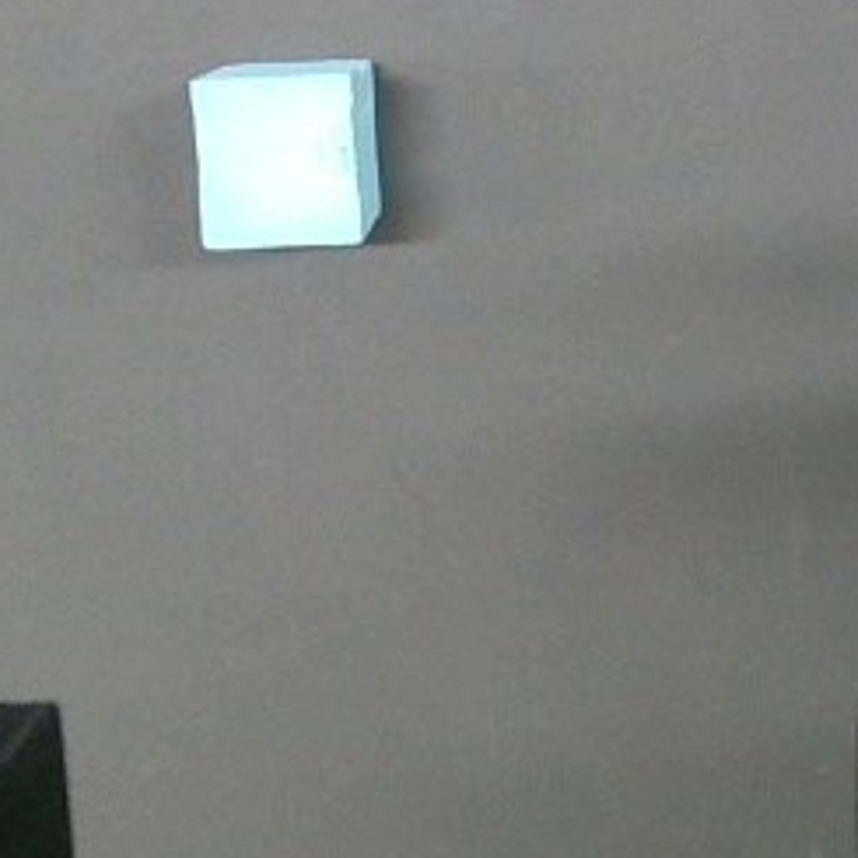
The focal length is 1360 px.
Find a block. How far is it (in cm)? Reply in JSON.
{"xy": [281, 127], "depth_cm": 48.5}
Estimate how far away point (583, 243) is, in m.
0.553
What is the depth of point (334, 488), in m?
0.579
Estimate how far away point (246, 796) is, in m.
0.613
